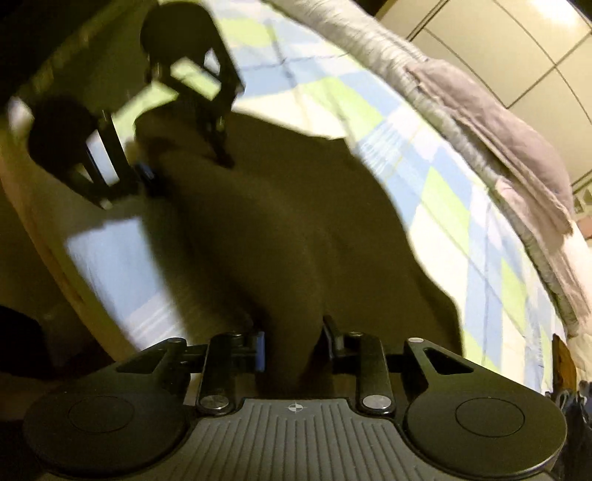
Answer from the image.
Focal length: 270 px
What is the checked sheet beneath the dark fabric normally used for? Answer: Covering a bed or mattress.
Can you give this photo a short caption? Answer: Black grippers work with a dark piece of fabric on a patterned surface.
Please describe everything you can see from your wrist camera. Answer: A dark brownish fabric lies bunched up on a checked sheet in blue, green and white, with a black gripper in front of it and another black mechanical device at the upper left. Pale bedding is piled along the far side, next to a light wall or floor with dark lines forming squares. Some dark items are partly visible at the right edge.
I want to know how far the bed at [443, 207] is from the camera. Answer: 447 mm
